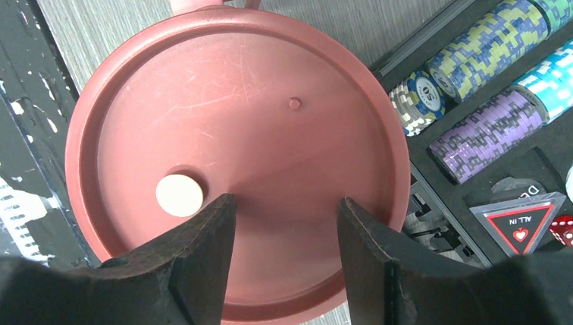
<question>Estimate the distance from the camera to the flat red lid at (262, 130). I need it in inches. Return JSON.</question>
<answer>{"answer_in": 5.5}</answer>
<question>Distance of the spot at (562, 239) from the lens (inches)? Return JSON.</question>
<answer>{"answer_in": 10.3}</answer>
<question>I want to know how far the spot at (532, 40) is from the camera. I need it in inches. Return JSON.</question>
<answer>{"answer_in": 8.3}</answer>
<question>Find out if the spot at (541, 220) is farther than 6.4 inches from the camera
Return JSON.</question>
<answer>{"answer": true}</answer>
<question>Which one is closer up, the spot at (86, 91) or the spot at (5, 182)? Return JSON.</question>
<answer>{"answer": "spot at (86, 91)"}</answer>
